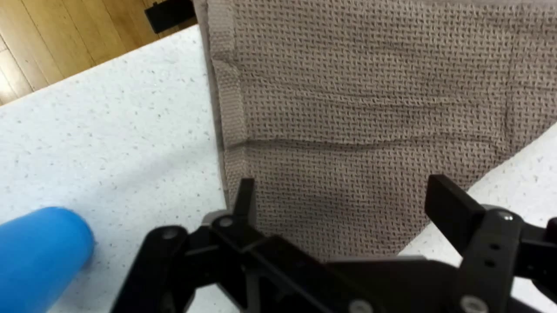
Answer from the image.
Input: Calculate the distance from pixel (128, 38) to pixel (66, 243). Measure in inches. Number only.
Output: 38.7
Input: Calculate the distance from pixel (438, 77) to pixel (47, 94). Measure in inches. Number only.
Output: 11.3
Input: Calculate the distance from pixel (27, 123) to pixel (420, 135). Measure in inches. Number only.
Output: 11.7
